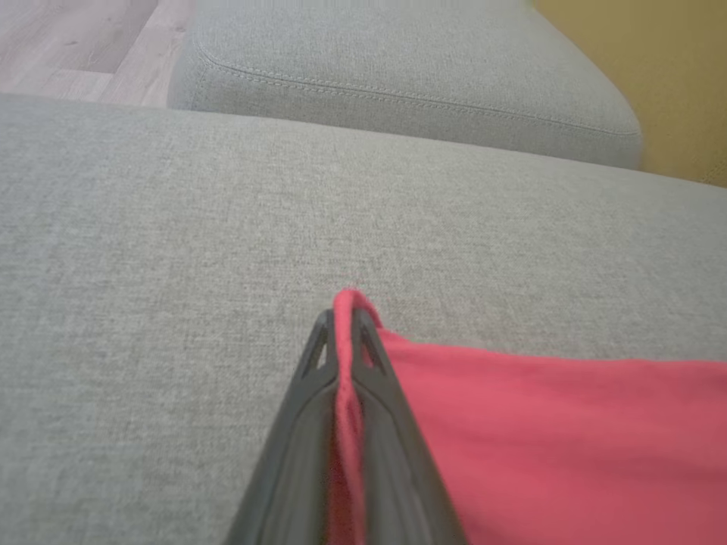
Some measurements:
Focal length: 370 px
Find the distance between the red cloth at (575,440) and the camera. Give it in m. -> 0.106 metres.
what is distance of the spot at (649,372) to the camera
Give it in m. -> 0.131 metres.
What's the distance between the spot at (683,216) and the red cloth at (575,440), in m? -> 0.210 metres.
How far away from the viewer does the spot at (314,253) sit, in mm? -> 145 millimetres.
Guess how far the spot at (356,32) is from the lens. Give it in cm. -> 37.6 centimetres.
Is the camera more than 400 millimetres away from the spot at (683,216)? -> No.
